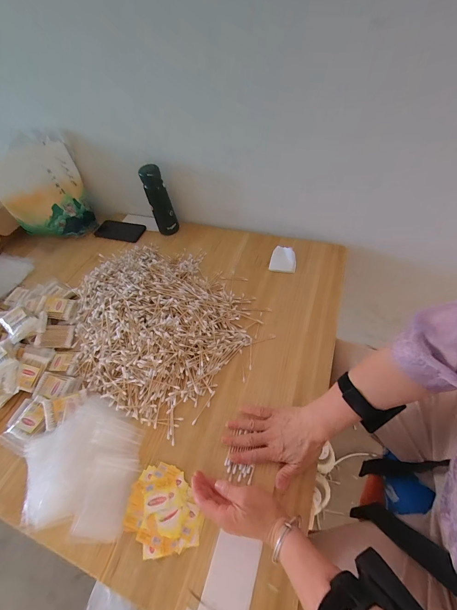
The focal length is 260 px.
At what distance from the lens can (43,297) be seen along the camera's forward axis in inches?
23.22

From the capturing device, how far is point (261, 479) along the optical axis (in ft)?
1.33

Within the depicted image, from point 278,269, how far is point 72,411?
0.50 m

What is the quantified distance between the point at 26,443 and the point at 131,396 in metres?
0.17

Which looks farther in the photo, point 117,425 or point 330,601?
point 117,425

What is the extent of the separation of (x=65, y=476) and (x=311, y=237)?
678 millimetres

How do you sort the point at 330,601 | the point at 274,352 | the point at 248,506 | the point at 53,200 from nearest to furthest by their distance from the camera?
1. the point at 330,601
2. the point at 248,506
3. the point at 274,352
4. the point at 53,200

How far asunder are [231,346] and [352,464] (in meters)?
0.58

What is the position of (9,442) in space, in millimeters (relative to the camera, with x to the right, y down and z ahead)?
(-378, 238, 445)

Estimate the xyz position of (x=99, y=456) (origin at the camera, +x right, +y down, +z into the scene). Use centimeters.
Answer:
(-21.0, 24.5, 41.8)

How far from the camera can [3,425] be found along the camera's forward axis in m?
0.50

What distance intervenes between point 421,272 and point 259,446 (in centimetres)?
55.9

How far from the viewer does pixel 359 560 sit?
29.0cm

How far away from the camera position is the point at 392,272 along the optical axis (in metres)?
0.64

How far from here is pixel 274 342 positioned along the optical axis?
1.742 ft

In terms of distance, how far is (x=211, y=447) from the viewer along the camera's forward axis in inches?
17.32

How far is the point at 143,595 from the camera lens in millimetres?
341

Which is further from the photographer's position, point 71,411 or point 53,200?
point 53,200

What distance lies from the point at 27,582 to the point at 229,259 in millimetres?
1097

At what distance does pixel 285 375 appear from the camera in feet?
1.63

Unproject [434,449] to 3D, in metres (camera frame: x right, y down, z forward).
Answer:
(0.303, 0.212, 0.379)

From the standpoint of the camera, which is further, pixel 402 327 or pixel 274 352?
pixel 402 327

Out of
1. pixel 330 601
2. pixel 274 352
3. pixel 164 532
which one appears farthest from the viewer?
pixel 274 352
